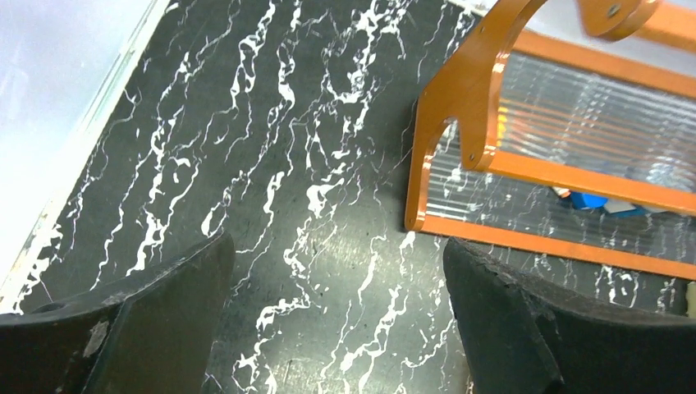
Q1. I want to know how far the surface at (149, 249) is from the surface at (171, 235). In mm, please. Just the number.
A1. 27

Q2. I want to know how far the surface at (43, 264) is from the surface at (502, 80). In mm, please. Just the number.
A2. 488

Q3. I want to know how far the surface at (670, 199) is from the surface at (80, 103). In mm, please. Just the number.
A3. 609

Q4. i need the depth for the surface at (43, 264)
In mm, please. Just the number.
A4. 370

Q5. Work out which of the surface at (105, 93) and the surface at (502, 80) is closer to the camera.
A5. surface at (502, 80)

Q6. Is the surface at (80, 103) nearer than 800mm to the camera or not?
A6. Yep

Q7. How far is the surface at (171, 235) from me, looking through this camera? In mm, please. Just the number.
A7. 397

